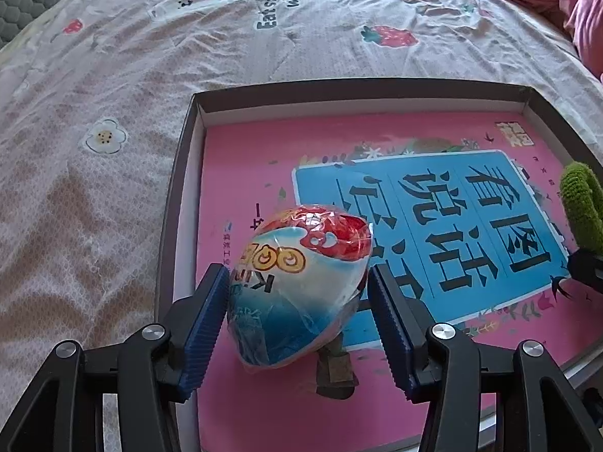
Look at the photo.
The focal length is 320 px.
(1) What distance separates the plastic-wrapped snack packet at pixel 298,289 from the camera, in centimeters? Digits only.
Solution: 9.9
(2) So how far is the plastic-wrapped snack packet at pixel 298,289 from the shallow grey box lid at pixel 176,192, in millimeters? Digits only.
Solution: 89
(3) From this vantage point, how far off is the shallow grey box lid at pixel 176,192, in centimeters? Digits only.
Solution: 15.3
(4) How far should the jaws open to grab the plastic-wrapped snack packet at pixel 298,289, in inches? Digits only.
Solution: 1.7
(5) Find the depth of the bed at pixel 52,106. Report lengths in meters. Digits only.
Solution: 0.223
